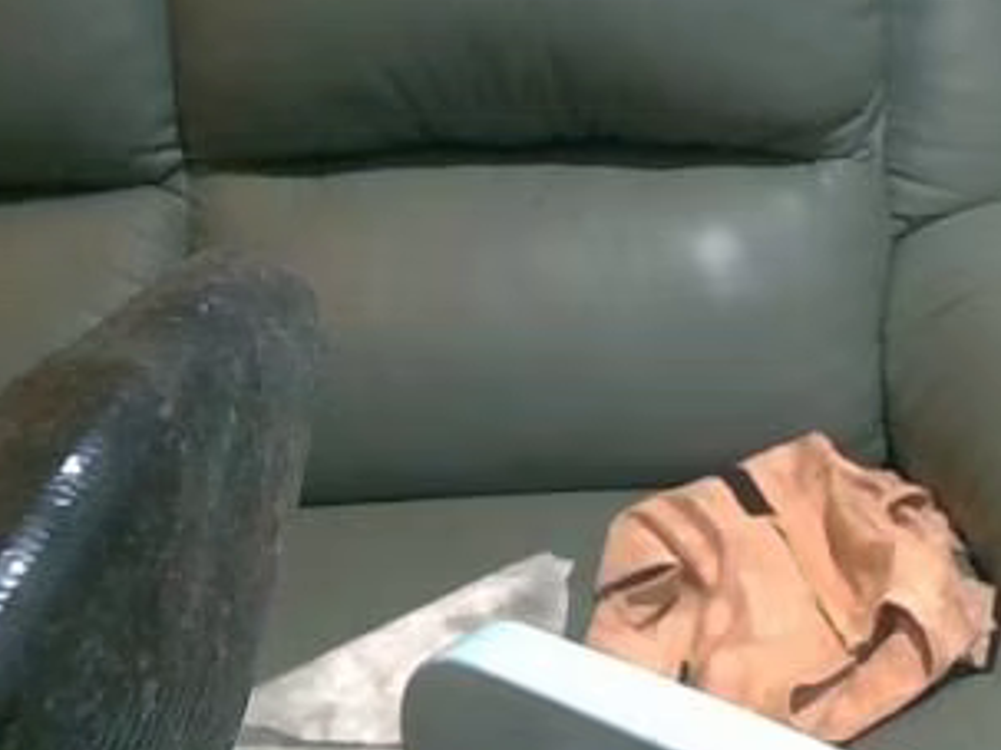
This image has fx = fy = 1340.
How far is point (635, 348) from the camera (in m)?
0.96
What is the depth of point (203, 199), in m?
1.03
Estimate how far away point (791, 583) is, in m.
0.80
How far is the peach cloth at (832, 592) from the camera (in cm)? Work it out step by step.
True size: about 24.2 cm
Edges: (627, 509), (991, 656)
Apparent size = sqrt((991 - 627)^2 + (656 - 509)^2) = 393 px
Distance from the camera = focal length * true size / apparent size = 1340 * 24.2 / 393 = 82.5 cm
